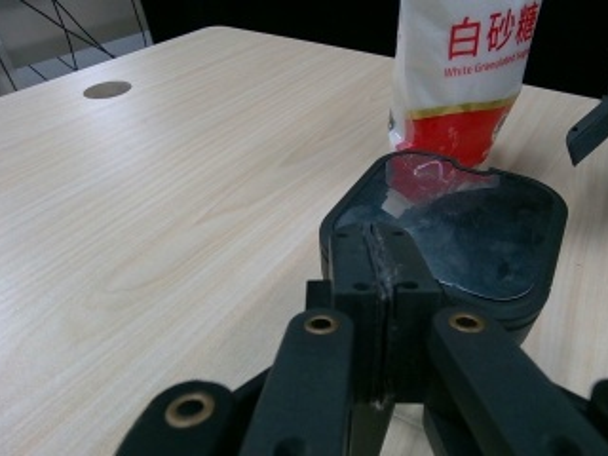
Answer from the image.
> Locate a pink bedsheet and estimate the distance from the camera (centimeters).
not in this picture
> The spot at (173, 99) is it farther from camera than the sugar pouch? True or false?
true
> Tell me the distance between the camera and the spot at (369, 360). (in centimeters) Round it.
~8 cm
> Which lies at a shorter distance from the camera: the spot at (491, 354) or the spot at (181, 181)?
the spot at (491, 354)
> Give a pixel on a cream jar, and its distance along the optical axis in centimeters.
not in this picture
